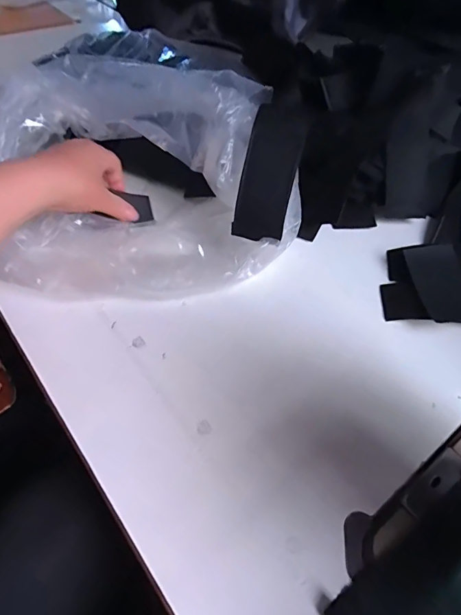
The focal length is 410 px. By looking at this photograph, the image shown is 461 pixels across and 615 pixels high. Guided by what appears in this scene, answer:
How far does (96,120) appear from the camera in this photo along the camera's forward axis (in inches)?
17.76

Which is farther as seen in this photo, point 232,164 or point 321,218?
point 321,218

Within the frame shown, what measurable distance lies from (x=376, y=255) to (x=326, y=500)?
10.82 inches

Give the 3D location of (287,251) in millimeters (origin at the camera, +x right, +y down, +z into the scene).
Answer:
(63, -62, 452)

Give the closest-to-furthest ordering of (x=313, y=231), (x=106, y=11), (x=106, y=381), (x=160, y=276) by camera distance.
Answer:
(x=106, y=381) < (x=160, y=276) < (x=313, y=231) < (x=106, y=11)

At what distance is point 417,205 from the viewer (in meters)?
0.497

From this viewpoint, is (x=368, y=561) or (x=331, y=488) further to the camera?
(x=331, y=488)

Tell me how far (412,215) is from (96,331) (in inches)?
15.23

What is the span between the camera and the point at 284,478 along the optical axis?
30.6 cm

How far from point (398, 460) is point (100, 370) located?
252 mm

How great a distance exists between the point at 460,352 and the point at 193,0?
817 millimetres

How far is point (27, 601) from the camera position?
0.336 m

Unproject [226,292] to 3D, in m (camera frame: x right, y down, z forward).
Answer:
(-0.004, -0.015, 0.403)

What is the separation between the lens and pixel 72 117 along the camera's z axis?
45.9 cm

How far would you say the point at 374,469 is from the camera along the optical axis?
0.309 metres

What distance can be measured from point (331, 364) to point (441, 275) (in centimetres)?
15.3

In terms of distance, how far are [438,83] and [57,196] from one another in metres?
0.473

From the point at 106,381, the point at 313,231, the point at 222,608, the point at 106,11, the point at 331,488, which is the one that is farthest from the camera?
the point at 106,11

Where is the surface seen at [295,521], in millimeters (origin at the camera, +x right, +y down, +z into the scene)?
(45, 150, 286)

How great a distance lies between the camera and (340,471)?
309mm

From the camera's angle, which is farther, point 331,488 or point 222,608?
point 331,488

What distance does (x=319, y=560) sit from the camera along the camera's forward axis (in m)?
0.270

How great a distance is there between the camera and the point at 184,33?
0.805 metres
